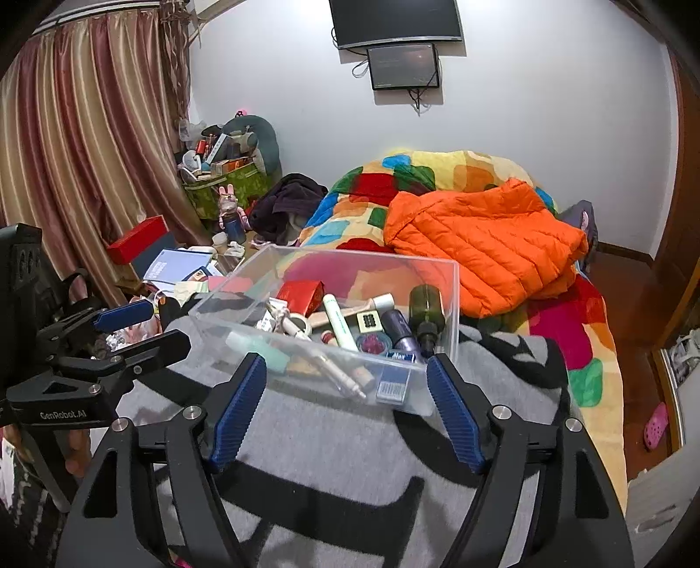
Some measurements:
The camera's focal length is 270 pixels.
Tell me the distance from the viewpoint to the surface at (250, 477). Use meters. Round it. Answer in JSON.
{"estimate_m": 0.2}
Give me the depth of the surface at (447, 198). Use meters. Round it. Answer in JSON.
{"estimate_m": 0.6}
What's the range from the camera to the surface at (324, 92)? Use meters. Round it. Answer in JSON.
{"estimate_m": 1.4}
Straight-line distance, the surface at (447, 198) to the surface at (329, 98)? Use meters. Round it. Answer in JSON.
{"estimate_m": 1.4}
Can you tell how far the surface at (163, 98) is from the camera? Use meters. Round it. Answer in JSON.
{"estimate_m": 1.3}
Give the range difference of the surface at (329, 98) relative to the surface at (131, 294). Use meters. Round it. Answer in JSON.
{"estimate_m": 0.5}
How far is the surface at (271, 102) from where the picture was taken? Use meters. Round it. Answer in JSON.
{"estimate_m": 1.5}
